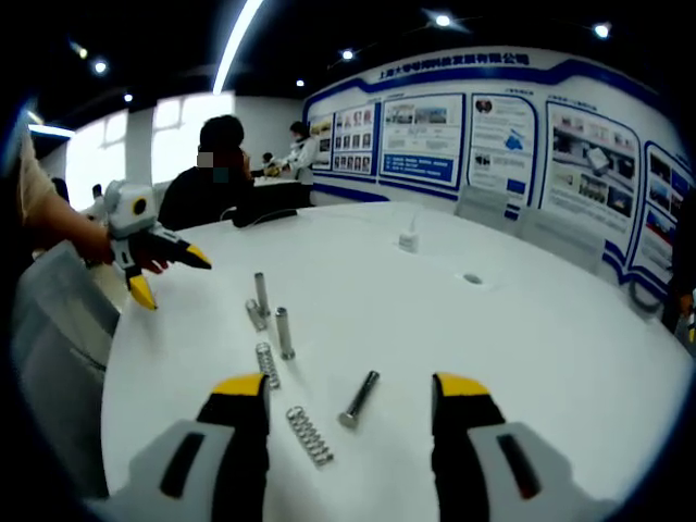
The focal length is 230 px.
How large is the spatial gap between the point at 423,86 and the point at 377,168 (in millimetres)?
1286

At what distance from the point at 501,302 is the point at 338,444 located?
33.4 cm

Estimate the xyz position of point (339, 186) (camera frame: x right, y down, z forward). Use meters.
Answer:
(-0.197, -1.363, 3.614)

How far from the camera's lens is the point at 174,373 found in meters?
0.166

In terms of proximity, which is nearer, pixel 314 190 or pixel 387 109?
pixel 387 109

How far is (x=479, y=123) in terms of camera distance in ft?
5.220

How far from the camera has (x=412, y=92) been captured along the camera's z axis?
80.76 inches

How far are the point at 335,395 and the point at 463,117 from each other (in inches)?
97.13

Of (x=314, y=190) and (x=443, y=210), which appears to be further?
(x=314, y=190)

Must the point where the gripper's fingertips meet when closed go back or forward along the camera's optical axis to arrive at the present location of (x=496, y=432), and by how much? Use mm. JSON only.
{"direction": "back", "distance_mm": 76}

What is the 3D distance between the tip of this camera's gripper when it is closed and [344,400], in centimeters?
7.4

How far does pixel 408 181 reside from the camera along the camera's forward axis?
8.231ft

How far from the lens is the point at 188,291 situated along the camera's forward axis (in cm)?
30.3

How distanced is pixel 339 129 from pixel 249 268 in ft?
12.136

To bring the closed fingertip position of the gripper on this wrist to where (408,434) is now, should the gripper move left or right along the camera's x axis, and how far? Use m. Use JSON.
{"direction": "right", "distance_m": 0.042}

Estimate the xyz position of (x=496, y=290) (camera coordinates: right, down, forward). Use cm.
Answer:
(26.8, 4.1, 36.2)

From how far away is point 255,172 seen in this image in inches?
116.43

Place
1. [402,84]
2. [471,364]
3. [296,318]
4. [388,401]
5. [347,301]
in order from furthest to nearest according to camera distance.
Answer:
[402,84] > [347,301] > [296,318] > [471,364] > [388,401]

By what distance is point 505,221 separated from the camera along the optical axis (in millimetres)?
1706

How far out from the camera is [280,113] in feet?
12.557

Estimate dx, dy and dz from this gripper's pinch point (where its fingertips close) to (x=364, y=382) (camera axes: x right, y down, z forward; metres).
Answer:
(0.007, 0.038, 0.058)

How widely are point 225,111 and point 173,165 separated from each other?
1.420m

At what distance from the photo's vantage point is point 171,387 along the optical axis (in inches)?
5.91

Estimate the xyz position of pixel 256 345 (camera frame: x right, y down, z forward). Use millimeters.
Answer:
(-105, 84, 227)

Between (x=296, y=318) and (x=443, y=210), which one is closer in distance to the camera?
(x=296, y=318)

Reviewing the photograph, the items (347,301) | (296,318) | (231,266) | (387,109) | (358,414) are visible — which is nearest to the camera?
(358,414)

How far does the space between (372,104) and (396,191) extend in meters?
1.362
